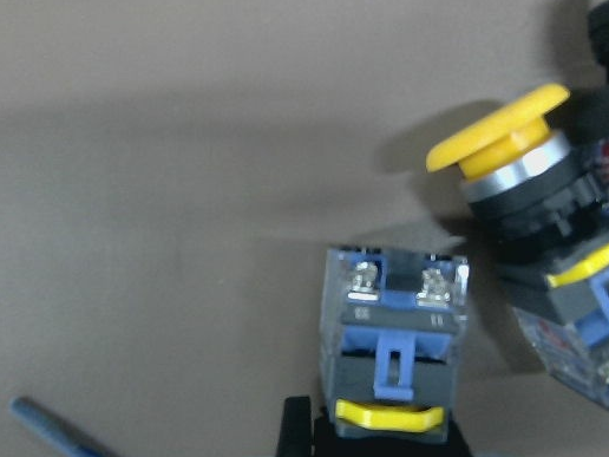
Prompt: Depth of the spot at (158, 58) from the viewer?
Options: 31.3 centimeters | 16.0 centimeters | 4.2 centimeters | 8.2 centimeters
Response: 16.0 centimeters

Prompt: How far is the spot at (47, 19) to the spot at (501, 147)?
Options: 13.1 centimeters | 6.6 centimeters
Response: 13.1 centimeters

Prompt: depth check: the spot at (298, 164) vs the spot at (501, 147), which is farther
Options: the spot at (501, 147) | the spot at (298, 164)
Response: the spot at (298, 164)

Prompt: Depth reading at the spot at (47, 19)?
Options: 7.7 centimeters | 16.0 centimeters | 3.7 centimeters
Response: 16.0 centimeters

